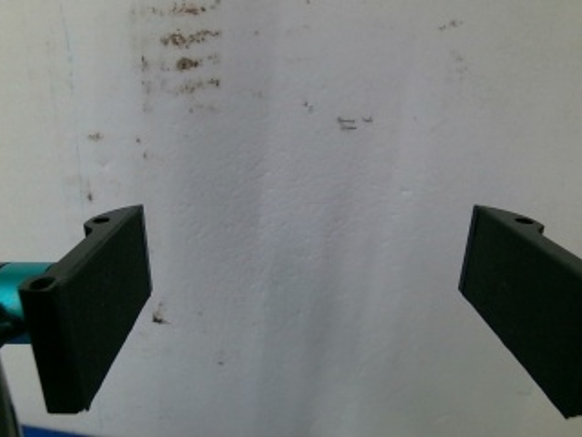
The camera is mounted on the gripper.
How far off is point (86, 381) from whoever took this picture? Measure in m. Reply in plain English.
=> Looks like 0.072 meters.
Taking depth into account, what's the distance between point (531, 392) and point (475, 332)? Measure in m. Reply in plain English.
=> The distance is about 0.045 meters.
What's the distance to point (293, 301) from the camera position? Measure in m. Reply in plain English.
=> Looks like 0.206 meters.
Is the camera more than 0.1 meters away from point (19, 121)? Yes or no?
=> yes
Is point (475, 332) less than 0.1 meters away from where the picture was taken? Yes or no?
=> no
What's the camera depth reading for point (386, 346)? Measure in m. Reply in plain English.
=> Estimated at 0.208 meters.
